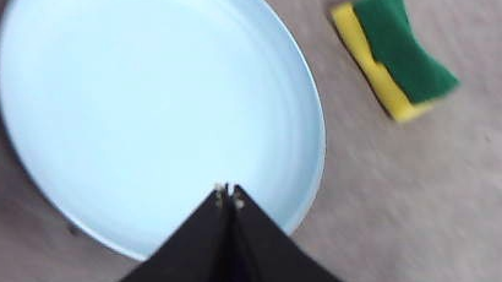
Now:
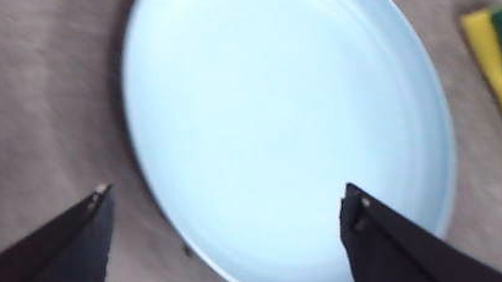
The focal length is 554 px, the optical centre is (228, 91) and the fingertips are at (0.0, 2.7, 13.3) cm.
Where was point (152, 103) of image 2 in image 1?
[29, 102]
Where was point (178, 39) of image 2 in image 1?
[53, 44]
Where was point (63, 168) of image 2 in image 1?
out of view
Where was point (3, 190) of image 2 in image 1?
out of view
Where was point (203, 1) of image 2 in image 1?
[79, 8]
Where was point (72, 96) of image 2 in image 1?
out of view
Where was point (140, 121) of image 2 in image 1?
[16, 121]
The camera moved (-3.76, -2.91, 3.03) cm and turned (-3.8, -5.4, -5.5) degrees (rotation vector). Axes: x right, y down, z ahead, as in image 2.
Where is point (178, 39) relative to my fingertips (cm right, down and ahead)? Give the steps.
Match in image 1: (53, 44)
Lens distortion: small
Without the rotation = (53, 44) rotated by (3.8, 5.4, 5.5) degrees = (115, -6)
Parallax in x = 115 - 178 = -63 px
Pixels from centre = 115 - 228 = -113 px
Depth = (focal length × move right - pixels from centre × move ahead) / parallax = (554 × (-3.76) - (-113) × 3.03) / (-63) = (-2083.04 - (-342.39)) / (-63) = -1740.65 / (-63) = 27.6 cm
Right of the camera = (x - centre x) × depth / focal length = (178 - 228) × 27.6 / 554 = -2.5 cm
Down from the camera = (y - centre y) × depth / focal length = (39 - 91) × 27.6 / 554 = -2.6 cm
From the fingertips = (right, down, depth) - fingertips = (-2.5, -2.6, 27.6) - (0.0, 2.7, 13.3) = (-2.5, -5.3, 14.3) cm
Between the fingers? no
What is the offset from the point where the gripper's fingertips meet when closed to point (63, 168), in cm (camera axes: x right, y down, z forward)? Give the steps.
Match in image 1: out of view, so can't triangulate
Depth ≈ 24.4 cm
Right of the camera = (x - centre x) × depth / focal length = (63 - 228) × 24.4 / 554 = -7.3 cm
Down from the camera = (y - centre y) × depth / focal length = (168 - 91) × 24.4 / 554 = 3.4 cm
From the fingertips = (right, down, depth) - fingertips = (-7.3, 3.4, 24.4) - (0.0, 2.7, 13.3) = (-7.3, 0.7, 11.1) cm
Between the fingers? no
